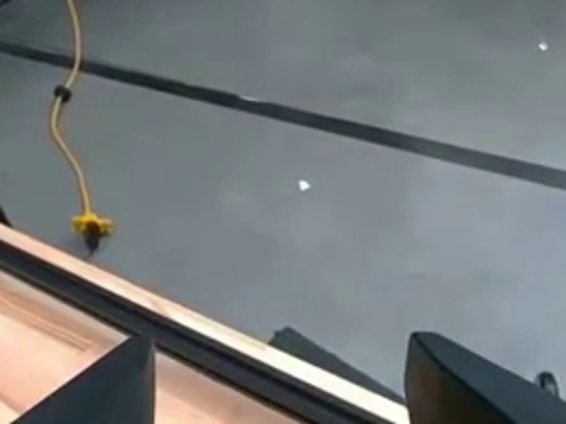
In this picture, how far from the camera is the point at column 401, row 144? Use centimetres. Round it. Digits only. 209
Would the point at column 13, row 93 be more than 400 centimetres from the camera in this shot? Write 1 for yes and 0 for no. 0
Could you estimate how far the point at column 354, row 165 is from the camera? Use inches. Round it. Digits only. 80
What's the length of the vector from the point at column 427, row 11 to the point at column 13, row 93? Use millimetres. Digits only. 1607
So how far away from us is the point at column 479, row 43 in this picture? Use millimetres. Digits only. 2445
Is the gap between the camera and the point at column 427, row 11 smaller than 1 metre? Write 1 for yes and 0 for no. 0
